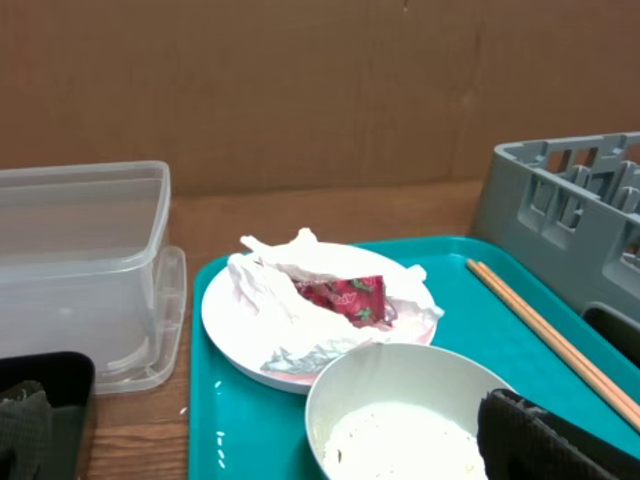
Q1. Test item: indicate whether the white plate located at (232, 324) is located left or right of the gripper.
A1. left

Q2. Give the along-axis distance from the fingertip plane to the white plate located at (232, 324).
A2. about 22 cm

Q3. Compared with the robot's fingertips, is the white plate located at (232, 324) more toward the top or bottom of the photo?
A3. top

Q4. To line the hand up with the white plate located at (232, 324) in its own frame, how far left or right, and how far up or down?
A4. 3 cm left, 14 cm down

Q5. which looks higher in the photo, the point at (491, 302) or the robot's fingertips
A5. the point at (491, 302)

